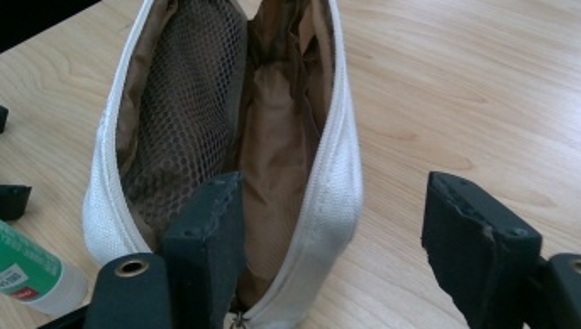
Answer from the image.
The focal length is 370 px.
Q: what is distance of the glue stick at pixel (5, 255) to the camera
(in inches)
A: 6.4
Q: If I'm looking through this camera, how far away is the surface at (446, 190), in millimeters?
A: 89
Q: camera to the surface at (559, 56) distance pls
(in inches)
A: 11.5
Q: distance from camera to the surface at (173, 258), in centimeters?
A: 7.1
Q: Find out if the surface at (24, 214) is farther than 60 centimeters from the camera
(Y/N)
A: N
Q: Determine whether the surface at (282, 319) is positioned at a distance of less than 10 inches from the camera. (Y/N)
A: Y
